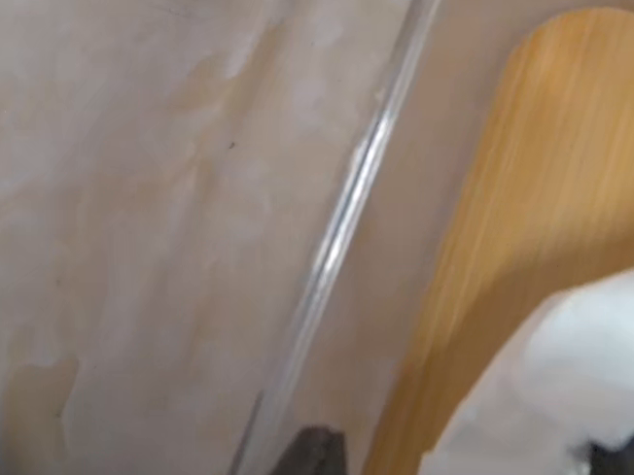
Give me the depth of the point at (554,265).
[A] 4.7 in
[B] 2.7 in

A

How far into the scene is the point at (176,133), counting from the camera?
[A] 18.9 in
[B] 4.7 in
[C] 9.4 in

C

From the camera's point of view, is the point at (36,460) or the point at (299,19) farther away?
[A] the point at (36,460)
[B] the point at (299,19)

A

